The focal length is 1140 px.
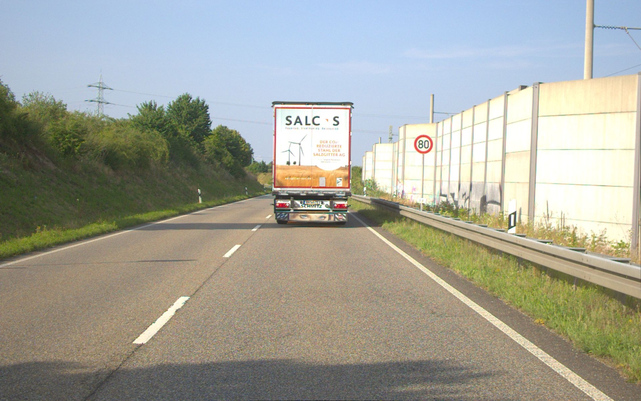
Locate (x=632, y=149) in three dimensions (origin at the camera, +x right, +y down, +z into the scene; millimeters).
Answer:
(8524, -1261, 31056)

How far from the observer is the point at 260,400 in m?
7.94

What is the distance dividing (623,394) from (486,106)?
2109 inches

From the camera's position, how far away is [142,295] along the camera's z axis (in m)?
14.8

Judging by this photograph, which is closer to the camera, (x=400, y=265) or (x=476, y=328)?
(x=476, y=328)

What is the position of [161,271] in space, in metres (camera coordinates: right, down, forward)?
(-2.57, 1.22, 18.74)

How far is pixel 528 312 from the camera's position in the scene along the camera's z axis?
522 inches

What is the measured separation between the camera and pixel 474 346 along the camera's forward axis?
35.1ft

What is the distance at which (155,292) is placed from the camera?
1535 centimetres

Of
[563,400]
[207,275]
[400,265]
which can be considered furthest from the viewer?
[400,265]

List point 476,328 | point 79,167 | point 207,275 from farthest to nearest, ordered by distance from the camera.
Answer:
1. point 79,167
2. point 207,275
3. point 476,328

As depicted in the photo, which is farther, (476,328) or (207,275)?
(207,275)

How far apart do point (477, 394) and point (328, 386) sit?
1122mm

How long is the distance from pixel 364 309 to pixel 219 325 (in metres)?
2.26

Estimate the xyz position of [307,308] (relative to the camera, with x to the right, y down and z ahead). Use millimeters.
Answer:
(-127, 1326, 13582)

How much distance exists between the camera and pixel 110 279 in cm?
1711

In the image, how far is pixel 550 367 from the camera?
9393 mm

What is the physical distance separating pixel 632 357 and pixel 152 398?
4072 millimetres

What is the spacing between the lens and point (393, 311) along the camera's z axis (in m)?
13.5

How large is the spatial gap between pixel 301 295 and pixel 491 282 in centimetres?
293

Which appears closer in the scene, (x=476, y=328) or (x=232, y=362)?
(x=232, y=362)

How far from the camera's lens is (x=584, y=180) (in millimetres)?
33046

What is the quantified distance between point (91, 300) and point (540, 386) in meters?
7.15
